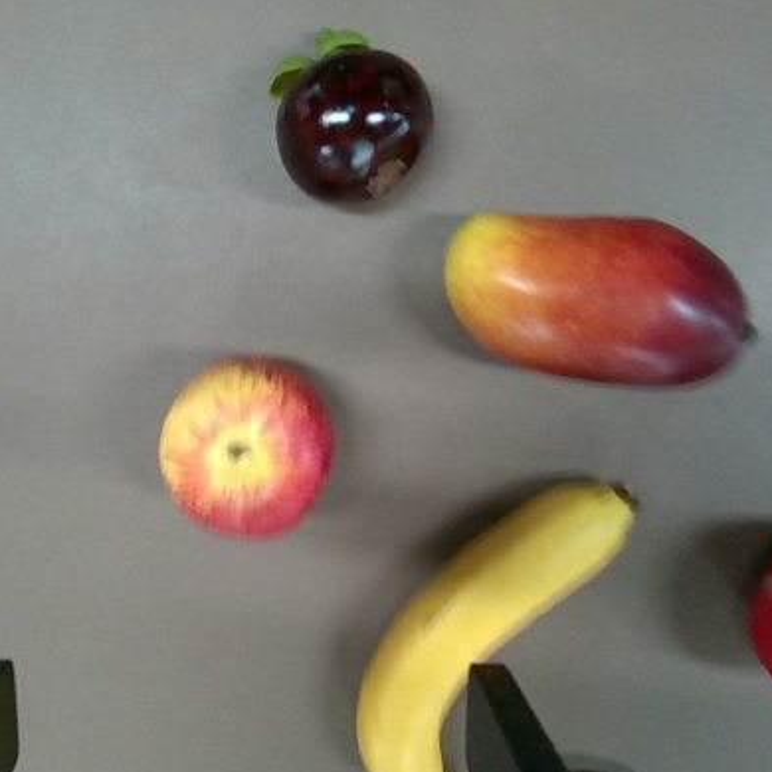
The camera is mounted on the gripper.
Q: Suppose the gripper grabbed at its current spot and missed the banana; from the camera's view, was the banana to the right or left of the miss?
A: Right
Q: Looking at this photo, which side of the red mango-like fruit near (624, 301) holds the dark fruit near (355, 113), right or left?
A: Left
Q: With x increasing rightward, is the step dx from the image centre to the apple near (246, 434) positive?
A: No
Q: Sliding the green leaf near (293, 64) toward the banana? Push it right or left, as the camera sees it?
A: Right
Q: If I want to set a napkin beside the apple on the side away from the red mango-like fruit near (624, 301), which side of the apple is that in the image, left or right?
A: Left
